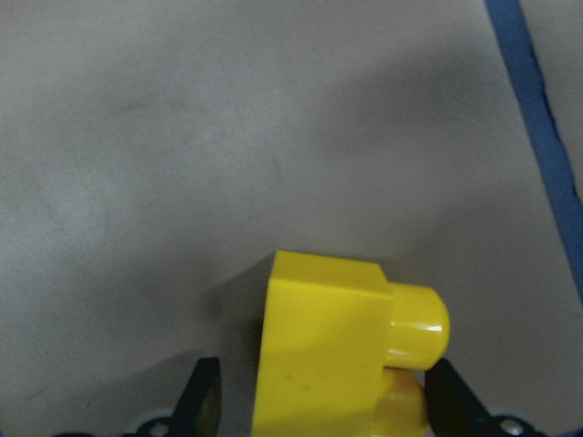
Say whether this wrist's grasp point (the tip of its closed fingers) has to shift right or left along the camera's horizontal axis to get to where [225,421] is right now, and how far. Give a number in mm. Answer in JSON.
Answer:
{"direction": "left", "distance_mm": 40}

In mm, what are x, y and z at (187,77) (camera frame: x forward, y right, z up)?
(142, -36, 48)

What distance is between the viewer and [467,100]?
141 millimetres

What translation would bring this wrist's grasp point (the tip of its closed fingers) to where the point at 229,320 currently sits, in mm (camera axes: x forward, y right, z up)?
(0, -37, 19)

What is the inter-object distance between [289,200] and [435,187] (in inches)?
2.02

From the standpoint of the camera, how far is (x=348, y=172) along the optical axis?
0.483ft

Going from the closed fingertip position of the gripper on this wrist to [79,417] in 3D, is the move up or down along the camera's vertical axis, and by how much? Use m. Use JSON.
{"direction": "down", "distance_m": 0.023}

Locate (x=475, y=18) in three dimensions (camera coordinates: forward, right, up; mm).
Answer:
(135, 58, 65)

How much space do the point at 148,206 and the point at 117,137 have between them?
0.085 feet

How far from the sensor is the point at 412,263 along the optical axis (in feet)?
0.503

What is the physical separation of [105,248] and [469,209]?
13.3 cm

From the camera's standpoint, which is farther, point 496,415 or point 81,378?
point 81,378

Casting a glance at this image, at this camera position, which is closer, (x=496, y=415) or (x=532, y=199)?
(x=496, y=415)

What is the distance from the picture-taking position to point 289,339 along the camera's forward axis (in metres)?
0.128

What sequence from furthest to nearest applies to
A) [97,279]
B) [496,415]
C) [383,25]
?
1. [97,279]
2. [383,25]
3. [496,415]

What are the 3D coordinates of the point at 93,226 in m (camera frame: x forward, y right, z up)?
(0.155, -0.073, -0.002)

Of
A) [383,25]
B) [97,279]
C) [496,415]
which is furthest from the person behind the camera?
[97,279]

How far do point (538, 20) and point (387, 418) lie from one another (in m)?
0.137

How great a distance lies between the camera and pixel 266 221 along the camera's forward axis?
15.2 cm

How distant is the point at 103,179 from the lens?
15.1 cm

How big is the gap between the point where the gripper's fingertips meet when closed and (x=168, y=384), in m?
0.063

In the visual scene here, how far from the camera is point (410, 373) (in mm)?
145

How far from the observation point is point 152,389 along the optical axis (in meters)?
0.168

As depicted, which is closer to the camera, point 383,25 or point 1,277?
point 383,25

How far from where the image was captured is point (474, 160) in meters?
0.145

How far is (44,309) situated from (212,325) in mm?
66

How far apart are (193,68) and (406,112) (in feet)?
0.240
